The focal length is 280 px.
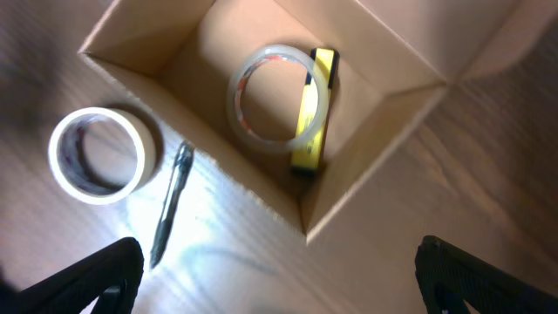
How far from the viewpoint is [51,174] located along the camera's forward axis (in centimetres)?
29.1

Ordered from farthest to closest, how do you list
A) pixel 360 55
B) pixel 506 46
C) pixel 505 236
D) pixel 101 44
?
1. pixel 505 236
2. pixel 506 46
3. pixel 360 55
4. pixel 101 44

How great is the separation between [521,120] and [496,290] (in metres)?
0.278

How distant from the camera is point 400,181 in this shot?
27.7 centimetres

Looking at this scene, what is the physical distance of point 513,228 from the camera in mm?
277

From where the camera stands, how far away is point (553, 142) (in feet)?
0.872

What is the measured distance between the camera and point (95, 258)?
74mm

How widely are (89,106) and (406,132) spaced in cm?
29.0

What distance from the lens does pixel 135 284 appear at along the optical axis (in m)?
0.091

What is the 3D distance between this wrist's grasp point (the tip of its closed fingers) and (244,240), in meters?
0.206

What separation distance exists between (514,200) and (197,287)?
33.3 cm

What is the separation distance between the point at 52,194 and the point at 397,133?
0.336 m

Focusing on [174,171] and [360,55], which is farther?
[174,171]

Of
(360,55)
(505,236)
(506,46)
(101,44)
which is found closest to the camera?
(101,44)

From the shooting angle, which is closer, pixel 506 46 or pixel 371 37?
pixel 371 37

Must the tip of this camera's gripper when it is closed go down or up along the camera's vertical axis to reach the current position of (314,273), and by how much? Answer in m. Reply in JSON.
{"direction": "down", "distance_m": 0.087}

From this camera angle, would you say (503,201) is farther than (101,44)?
Yes

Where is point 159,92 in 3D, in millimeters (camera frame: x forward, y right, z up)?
(242, -100, 54)

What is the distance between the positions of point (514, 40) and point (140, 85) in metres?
0.329

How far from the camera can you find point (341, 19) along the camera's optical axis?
0.655ft

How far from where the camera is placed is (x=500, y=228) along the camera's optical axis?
0.912 ft

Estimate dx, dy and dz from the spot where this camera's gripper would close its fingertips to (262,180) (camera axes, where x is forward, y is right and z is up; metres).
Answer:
(0.150, -0.012, 0.013)

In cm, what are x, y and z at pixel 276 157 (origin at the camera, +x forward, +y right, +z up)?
(27.8, 0.0, -0.2)

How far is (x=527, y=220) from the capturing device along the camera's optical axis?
0.276m

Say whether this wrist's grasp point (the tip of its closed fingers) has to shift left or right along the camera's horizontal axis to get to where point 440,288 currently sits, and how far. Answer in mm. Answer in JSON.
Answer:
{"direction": "right", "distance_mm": 48}

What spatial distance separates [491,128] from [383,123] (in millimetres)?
131

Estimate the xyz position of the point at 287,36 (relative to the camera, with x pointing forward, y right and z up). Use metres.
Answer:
(0.264, 0.010, 0.112)
